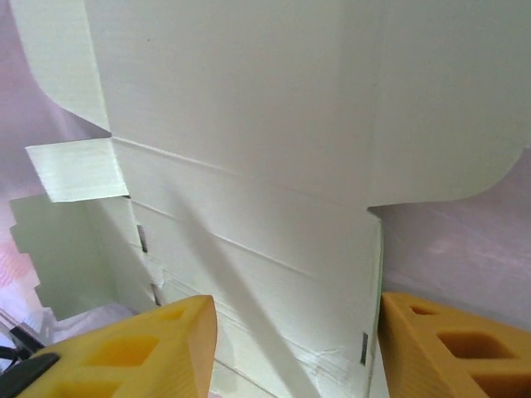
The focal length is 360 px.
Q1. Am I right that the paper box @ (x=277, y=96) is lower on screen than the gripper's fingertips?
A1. no

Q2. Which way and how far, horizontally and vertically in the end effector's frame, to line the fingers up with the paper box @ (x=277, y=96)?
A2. left: 0.6 cm and up: 4.2 cm

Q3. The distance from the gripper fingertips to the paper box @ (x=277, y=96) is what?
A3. roughly 7.4 cm

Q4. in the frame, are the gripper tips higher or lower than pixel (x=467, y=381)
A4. higher

